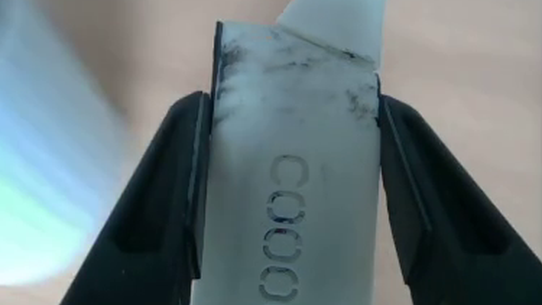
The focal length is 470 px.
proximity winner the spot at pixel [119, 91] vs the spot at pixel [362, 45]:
the spot at pixel [362, 45]
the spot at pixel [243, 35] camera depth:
13 centimetres
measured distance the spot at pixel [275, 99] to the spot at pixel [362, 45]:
3 centimetres
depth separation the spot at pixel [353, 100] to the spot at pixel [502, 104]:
28 centimetres
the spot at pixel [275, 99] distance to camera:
13 centimetres
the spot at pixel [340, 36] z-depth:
13 centimetres
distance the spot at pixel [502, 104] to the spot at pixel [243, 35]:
34 centimetres
